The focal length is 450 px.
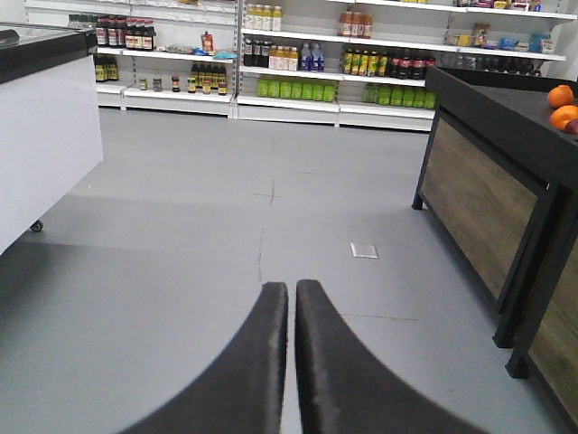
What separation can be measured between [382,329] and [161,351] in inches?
29.13

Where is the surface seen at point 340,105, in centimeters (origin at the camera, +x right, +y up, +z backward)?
(48.3, 86.6, -399.5)

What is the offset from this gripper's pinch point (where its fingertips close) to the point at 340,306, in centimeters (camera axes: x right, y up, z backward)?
(19.7, -35.5, -154.0)

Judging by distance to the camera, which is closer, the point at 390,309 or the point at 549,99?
the point at 390,309

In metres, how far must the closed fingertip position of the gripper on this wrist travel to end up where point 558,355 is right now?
1.352

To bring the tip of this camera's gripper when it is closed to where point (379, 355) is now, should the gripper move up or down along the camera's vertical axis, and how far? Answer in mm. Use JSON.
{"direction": "down", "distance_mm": 462}

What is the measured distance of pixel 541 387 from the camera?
126.3cm

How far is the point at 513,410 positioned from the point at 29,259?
1773 mm

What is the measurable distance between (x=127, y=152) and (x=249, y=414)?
10.151ft

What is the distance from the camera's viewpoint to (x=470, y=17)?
3.933m

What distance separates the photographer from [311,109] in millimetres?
3887

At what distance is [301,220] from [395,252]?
0.499 m

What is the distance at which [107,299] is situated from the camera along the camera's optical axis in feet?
5.234

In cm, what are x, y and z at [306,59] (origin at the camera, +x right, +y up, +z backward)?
(17.0, 122.9, -385.0)

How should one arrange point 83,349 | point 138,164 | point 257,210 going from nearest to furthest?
point 83,349 → point 257,210 → point 138,164

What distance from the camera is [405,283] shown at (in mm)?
1823

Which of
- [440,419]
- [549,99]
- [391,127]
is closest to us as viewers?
[440,419]

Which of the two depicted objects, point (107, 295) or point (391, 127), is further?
point (391, 127)

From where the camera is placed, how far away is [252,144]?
331.7 centimetres

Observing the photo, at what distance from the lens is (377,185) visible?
2.777 meters

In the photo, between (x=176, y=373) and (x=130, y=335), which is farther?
(x=130, y=335)

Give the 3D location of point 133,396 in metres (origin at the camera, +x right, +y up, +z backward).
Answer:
(-0.420, -0.532, -1.237)

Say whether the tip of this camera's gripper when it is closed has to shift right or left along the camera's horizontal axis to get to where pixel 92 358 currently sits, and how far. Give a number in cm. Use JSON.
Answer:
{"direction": "left", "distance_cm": 57.9}

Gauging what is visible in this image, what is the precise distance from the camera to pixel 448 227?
2.019 metres

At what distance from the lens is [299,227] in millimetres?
2200

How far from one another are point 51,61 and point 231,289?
0.975m

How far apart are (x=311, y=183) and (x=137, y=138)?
4.443ft
